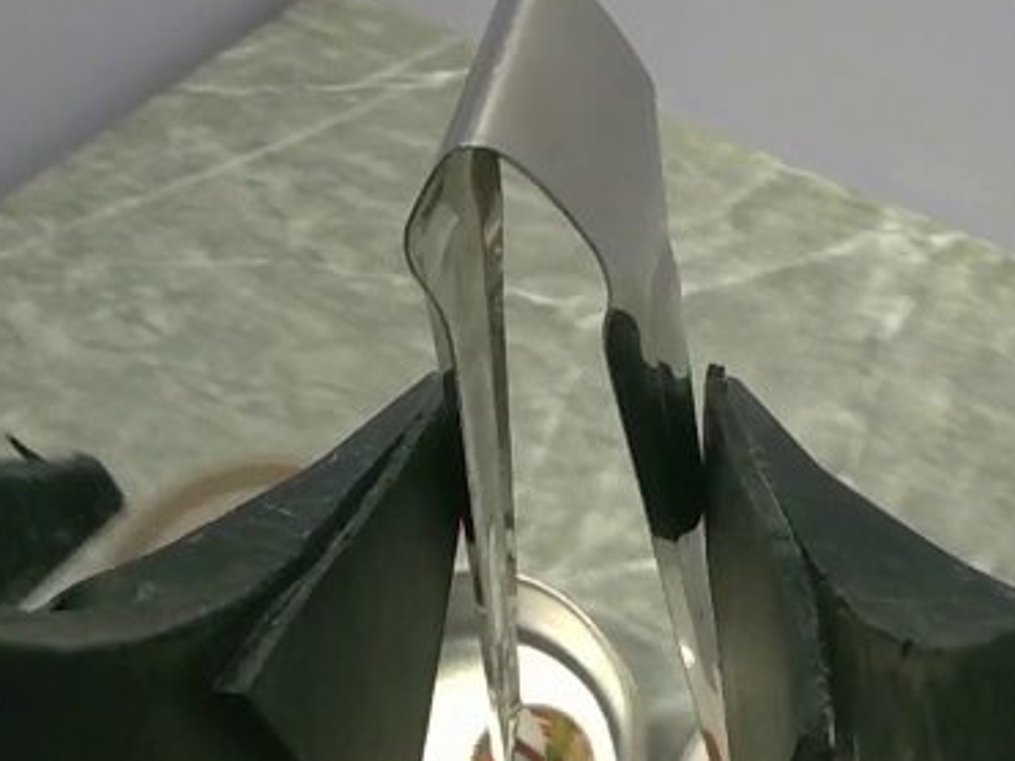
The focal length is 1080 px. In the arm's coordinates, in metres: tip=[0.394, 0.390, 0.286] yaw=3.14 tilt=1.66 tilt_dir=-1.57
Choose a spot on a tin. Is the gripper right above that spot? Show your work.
Tin: pixel (575, 677)
Where the gripper would land: (578, 400)
Error right in the picture ≈ -0.017 m
Error up in the picture ≈ 0.071 m (measured in the arm's xy plane; from this camera angle, the point appears below the landing spot)
Picture right, in the arm's axes = (cos(yaw), sin(yaw)) = (cos(3.14), sin(3.14)) = (-1.000, 0.002)
Picture up, in the arm's axes = (-sin(yaw), cos(yaw)) = (-0.002, -1.000)
Move = error right × picture right + error up × picture up = -0.017 × (-1.000, 0.002) + 0.071 × (-0.002, -1.000) = (0.017, -0.071) m
Goal = tip + move = (0.394, 0.390) + (0.017, -0.071) = (0.411, 0.319) m
Length of the move = √(0.017² + (-0.071)²) = 0.073 m
Lined up (within 0.02 m)? 0.073 ≥ 0.02, so no
